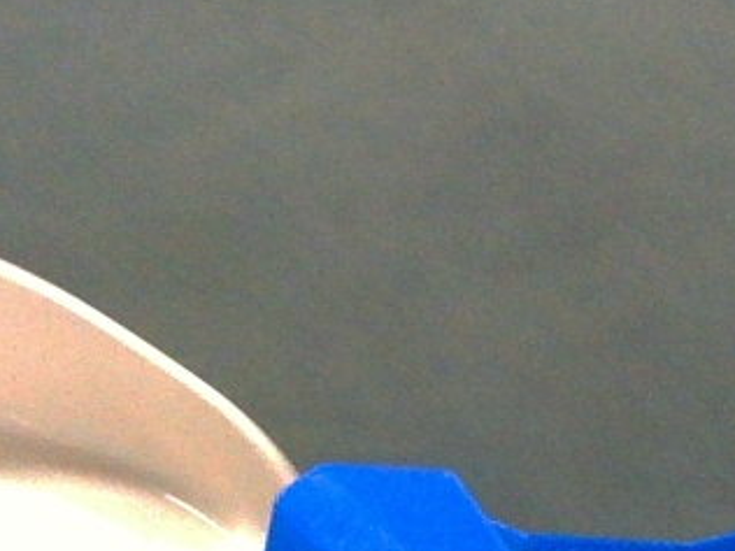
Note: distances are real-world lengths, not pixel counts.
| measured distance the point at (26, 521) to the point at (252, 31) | 75.6 cm |
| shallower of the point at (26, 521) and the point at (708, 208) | the point at (26, 521) |
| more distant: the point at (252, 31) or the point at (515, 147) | the point at (252, 31) |
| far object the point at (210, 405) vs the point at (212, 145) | the point at (212, 145) |
